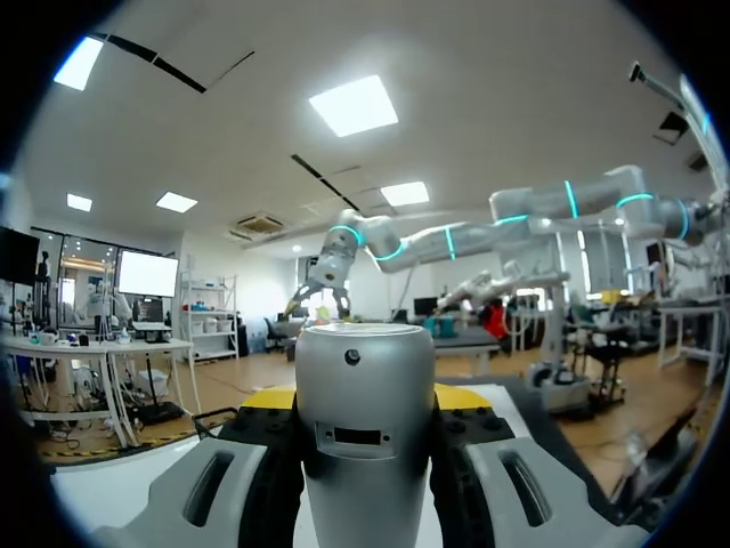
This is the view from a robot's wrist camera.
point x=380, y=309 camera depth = 532 centimeters.
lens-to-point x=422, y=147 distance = 226 centimeters.
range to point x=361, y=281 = 550 centimeters.
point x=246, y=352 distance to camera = 478 centimeters.
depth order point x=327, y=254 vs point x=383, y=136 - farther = Point x=383, y=136.
